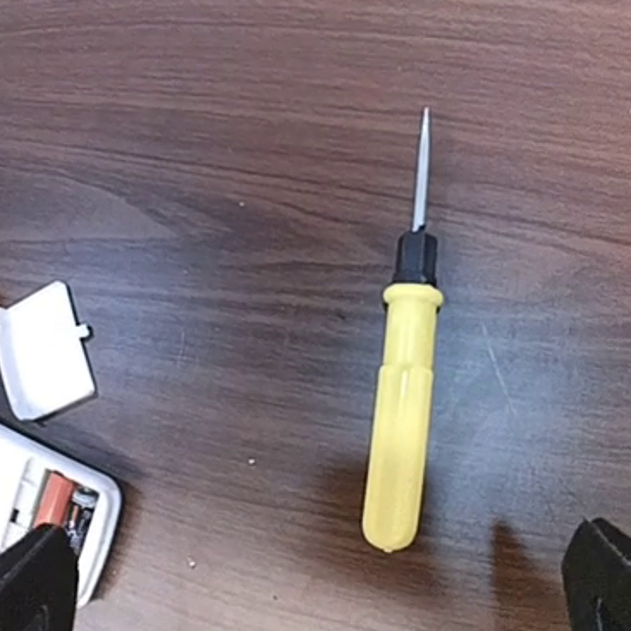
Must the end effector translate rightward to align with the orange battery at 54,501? No.
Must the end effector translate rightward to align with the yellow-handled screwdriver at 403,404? Yes.
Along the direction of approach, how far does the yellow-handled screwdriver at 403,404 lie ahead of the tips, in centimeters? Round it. About 7 centimeters.
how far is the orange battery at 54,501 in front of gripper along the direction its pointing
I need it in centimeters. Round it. About 6 centimeters.
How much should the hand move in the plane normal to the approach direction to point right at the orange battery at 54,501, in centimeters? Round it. Left: 9 centimeters, down: 6 centimeters.
